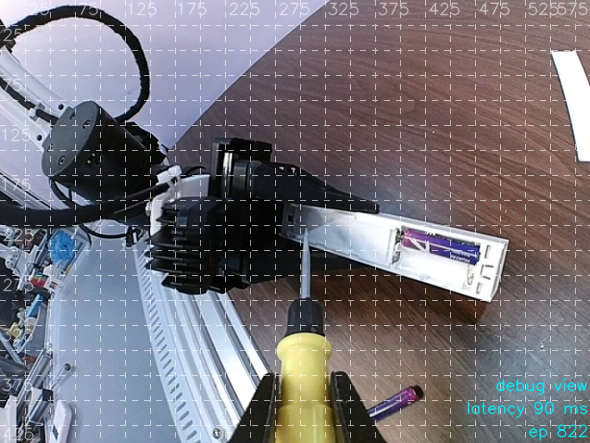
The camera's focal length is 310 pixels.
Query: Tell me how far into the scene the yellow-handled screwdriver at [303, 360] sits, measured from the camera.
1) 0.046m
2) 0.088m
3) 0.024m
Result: 2)
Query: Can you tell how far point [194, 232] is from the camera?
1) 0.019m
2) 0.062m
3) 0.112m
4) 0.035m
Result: 3)
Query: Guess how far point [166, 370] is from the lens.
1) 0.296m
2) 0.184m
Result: 1)
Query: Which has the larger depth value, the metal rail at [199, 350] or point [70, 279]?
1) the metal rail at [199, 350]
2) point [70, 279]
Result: 2)
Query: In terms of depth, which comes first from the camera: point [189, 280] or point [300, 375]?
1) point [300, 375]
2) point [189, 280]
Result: 1)
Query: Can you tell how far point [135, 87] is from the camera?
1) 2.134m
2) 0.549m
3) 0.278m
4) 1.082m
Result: 2)
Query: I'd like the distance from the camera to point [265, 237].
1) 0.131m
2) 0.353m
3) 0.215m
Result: 3)
